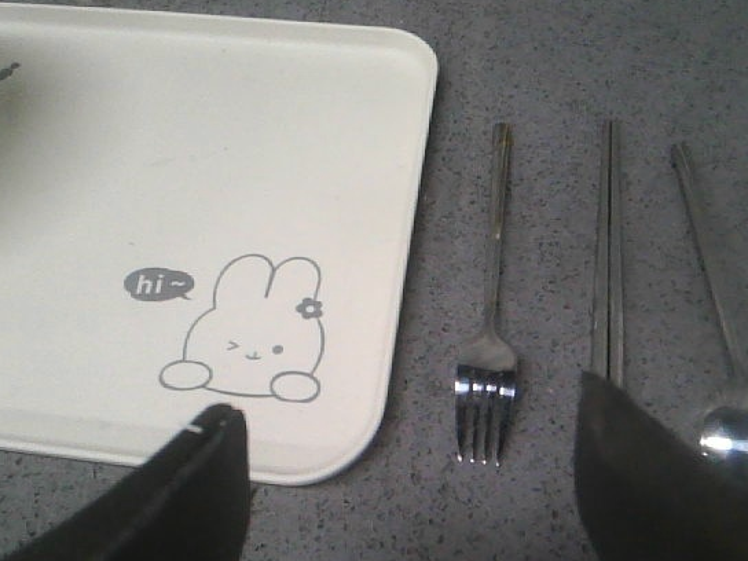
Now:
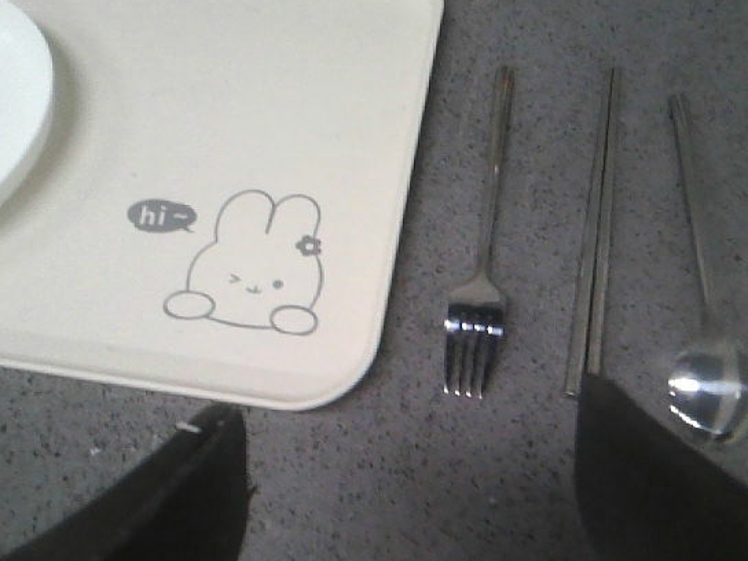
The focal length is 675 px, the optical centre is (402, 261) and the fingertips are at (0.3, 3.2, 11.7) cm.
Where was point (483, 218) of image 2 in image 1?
[488, 273]
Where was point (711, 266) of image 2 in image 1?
[731, 314]
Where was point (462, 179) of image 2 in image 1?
[465, 235]
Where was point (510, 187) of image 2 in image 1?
[515, 241]
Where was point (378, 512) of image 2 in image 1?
out of view
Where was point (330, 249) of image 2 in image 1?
[332, 311]
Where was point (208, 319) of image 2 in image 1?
[205, 389]
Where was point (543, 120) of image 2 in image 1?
[544, 174]
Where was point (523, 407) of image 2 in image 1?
[544, 474]
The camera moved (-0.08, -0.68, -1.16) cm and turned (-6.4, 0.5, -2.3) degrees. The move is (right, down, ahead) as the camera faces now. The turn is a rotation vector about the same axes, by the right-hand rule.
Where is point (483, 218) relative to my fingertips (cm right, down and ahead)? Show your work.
In image 1: (488, 273)
Lens distortion: small
With the camera's turn undone = (488, 273) rotated by (6.4, -0.5, 2.3) degrees = (483, 201)
Shift in y = 201 - 218 = -17 px
Pixels from centre = 201 - 261 = -60 px
Depth = (focal length × move down - pixels from centre × move ahead) / shift = (675 × (-0.68) - (-60) × (-1.16)) / (-17) = (-459 - 69.6) / (-17) = -528.6 / (-17) = 31.1 cm
Right of the camera = (x - centre x) × depth / focal length = (483 - 402) × 31.1 / 675 = 3.7 cm
Down from the camera = (y - centre y) × depth / focal length = (218 - 261) × 31.1 / 675 = -2.0 cm
Offset = (right, down, depth) - fingertips = (3.7, -2.0, 31.1) - (0.3, 3.2, 11.7) = (3.4, -5.2, 19.4) cm
Would closing now pinch that exact spot? no
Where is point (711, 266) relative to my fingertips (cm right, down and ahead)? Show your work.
In image 1: (731, 314)
Lens distortion: small
With the camera's turn undone = (731, 314) rotated by (6.4, -0.5, 2.3) degrees = (722, 251)
Shift in y = 251 - 266 = -15 px
Pixels from centre = 251 - 261 = -10 px
Depth = (focal length × move down - pixels from centre × move ahead) / shift = (675 × (-0.68) - (-10) × (-1.16)) / (-15) = (-459 - 11.6) / (-15) = -470.6 / (-15) = 31.4 cm
Right of the camera ≈ 14.2 cm
Down from the camera ≈ 0.2 cm
Offset = (right, down, depth) - fingertips = (14.2, 0.2, 31.4) - (0.3, 3.2, 11.7) = (13.9, -3.0, 19.7) cm
Would closing now pinch that exact spot? no
